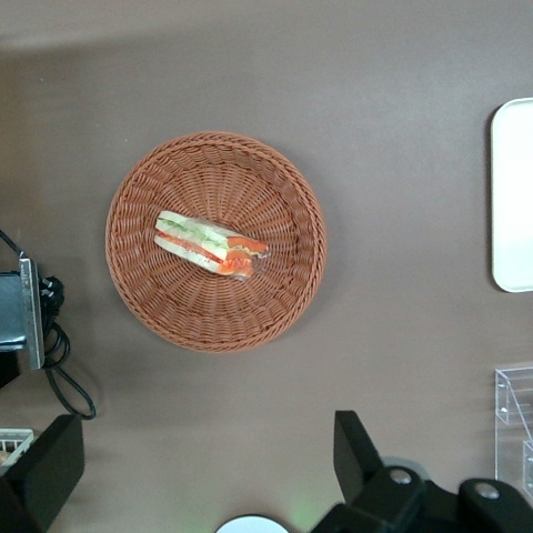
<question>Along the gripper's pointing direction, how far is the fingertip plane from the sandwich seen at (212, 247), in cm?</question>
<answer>40.8cm</answer>
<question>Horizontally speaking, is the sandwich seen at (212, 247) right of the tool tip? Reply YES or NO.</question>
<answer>NO</answer>
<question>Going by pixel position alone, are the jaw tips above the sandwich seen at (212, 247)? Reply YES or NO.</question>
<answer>NO</answer>
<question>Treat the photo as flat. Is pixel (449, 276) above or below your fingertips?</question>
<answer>above</answer>
